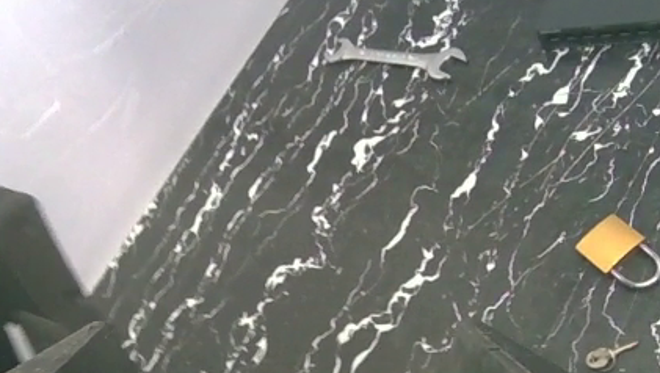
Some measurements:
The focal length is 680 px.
Of point 237,268 and point 190,36, which one is farther from the camera?
=> Point 190,36
Does point 279,246 fall at a range of less than 40 centimetres from the camera?
=> No
Give me the depth of point 511,107. In centimeters, please.
=> 61.6 centimetres
Along the viewing direction, how far away is point 292,173? In centimeters, please.
=> 71.3 centimetres
Relative to the camera, is point 217,362 nearer than point 5,63?
=> Yes
What distance separates point 5,63 from point 292,173? In centimeters, please.
=> 33.3 centimetres
How far is point 190,36 from point 279,246? In centimeters, please.
=> 35.8 centimetres
